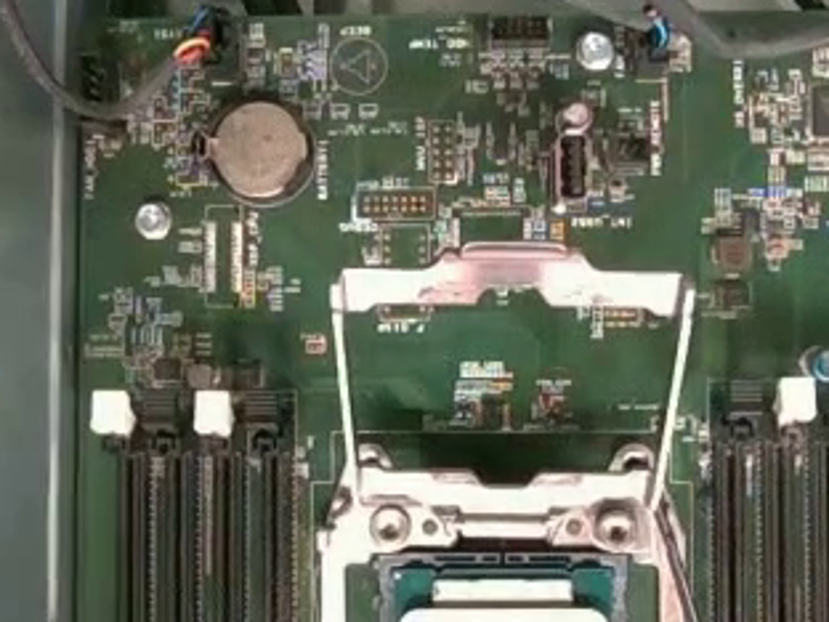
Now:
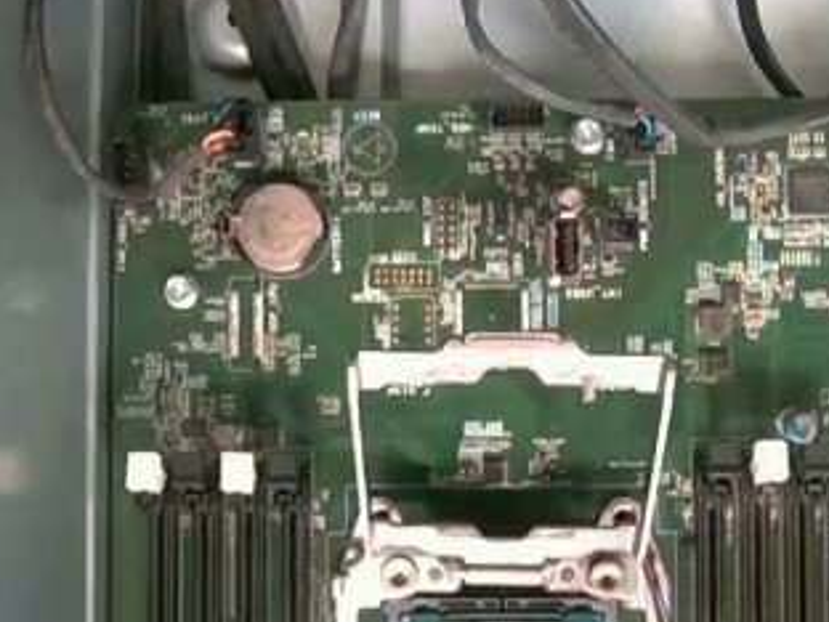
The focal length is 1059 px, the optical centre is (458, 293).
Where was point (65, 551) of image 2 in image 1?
[23, 498]
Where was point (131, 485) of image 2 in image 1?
[97, 426]
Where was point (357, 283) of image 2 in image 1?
[344, 211]
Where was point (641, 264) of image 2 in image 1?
[653, 190]
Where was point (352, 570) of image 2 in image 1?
[338, 521]
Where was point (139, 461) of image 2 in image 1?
[105, 400]
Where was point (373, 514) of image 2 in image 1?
[361, 461]
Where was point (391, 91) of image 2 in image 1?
[383, 7]
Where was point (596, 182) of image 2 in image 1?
[604, 101]
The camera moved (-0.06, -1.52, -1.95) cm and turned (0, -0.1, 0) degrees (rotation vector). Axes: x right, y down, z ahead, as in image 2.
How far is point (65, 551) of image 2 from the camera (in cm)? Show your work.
Match in image 1: (23, 498)
Lens distortion: small
Without the rotation = (23, 498) rotated by (0, 0.1, 0) degrees = (25, 498)
Shift in y = 498 - 551 = -53 px
Pixels from centre = 498 - 293 = 205 px
Depth = (focal length * move down - pixels from centre * move ahead) / shift = (1059 * (-1.52) - 205 * (-1.95)) / (-53) = (-1609.68 - (-399.75)) / (-53) = -1209.93 / (-53) = 22.8 cm
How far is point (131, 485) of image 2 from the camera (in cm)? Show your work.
Match in image 1: (97, 426)
Lens distortion: small
Without the rotation = (97, 426) rotated by (0, 0.1, 0) degrees = (99, 426)
Shift in y = 426 - 485 = -59 px
Pixels from centre = 426 - 293 = 133 px
Depth = (focal length * move down - pixels from centre * move ahead) / shift = (1059 * (-1.52) - 133 * (-1.95)) / (-59) = (-1609.68 - (-259.35)) / (-59) = -1350.33 / (-59) = 22.9 cm
